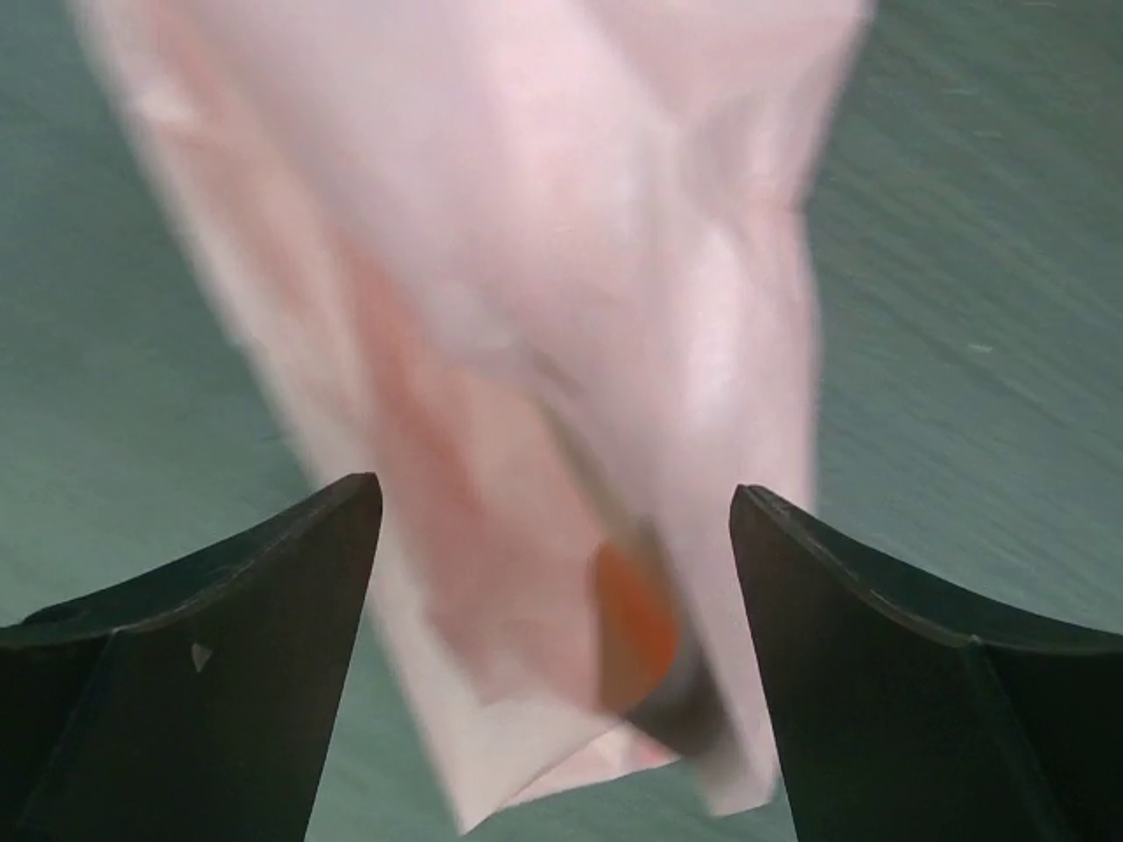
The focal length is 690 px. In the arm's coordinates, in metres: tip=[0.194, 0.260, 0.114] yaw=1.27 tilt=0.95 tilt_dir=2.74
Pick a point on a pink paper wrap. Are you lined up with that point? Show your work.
Pink paper wrap: pixel (411, 302)
Spot straight below the gripper: (518, 489)
Offset right in the picture ≈ -0.036 m
Offset up in the picture ≈ 0.059 m
Picture right, in the arm's axes = (cos(yaw), sin(yaw)) = (cos(1.27), sin(1.27)) = (0.296, 0.955)
Picture up, in the arm's axes = (-sin(yaw), cos(yaw)) = (-0.955, 0.296)
Move = offset right · picture right + offset up · picture up = -0.036 · (0.296, 0.955) + 0.059 · (-0.955, 0.296) = (-0.067, -0.017) m
New position = tip + move = (0.194, 0.260) + (-0.067, -0.017) = (0.127, 0.243) m
Length of the move = √((-0.067)² + (-0.017)²) = 0.069 m
Lined up (within 0.02 m)? 0.069 ≥ 0.02, so no
